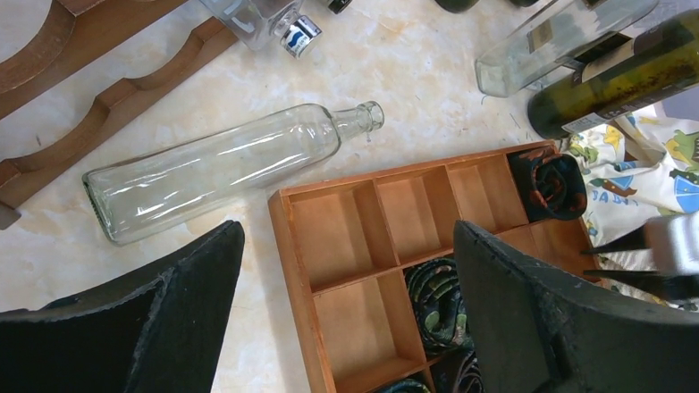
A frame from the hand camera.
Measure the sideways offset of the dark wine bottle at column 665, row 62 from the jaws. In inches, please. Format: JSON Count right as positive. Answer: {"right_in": 12.6}
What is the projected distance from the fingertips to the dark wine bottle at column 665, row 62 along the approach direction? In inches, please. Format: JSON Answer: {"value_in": 10.1}
